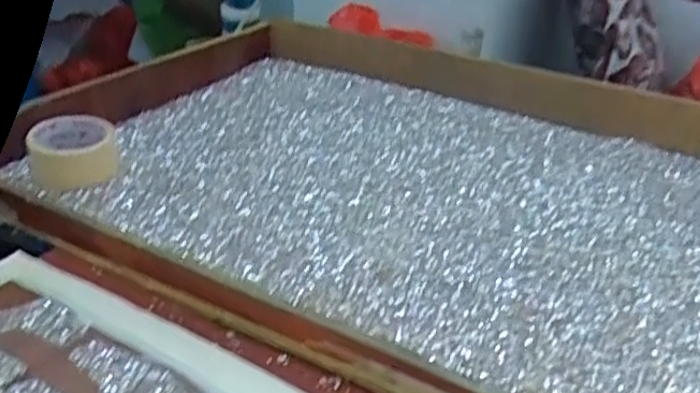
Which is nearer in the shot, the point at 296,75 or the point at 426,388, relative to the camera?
the point at 426,388

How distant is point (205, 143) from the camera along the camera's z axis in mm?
903

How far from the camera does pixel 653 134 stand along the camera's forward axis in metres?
0.934

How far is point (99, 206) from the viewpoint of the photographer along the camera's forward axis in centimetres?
76.4

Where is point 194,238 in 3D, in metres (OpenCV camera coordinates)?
(-0.155, 0.042, 0.726)

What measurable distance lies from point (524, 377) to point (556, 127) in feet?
1.596

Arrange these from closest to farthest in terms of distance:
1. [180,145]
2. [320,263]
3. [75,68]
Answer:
[320,263], [180,145], [75,68]

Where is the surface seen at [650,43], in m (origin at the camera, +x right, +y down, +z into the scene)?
(0.544, -0.277, 1.317)

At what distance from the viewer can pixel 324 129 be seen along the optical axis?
0.995 m

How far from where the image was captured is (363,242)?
2.390 feet

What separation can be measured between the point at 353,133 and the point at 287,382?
46.4 cm

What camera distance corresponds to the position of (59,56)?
2063mm

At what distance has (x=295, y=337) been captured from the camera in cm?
58.3

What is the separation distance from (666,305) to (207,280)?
410 millimetres

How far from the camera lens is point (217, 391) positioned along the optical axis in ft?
1.805

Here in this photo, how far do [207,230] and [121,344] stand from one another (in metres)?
0.174

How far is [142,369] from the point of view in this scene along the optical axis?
557 millimetres

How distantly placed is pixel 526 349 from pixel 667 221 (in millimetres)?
297

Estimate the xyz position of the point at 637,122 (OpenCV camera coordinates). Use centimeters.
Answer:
(36.7, -9.4, 92.8)

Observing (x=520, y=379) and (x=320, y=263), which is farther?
(x=320, y=263)

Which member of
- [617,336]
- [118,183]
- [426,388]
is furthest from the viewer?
[118,183]

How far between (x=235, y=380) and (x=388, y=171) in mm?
395

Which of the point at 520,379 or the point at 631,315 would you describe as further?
the point at 631,315
